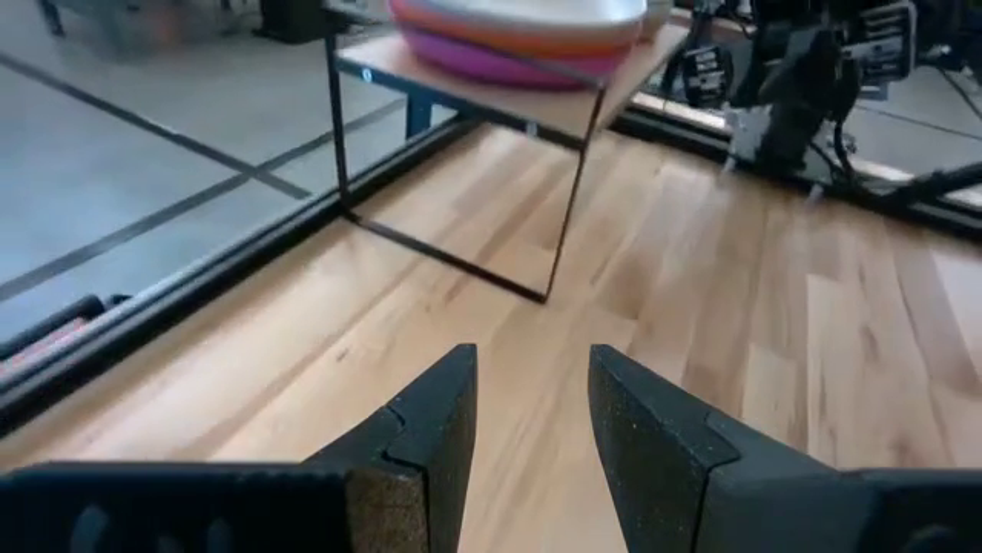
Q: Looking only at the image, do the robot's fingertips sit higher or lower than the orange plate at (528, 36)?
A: lower
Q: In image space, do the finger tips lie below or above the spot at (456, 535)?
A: above
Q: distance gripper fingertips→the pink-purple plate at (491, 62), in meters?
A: 0.265 meters
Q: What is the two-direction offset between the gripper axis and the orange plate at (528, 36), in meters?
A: right by 0.010 meters; up by 0.093 meters
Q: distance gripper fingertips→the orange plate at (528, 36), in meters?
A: 0.261 meters
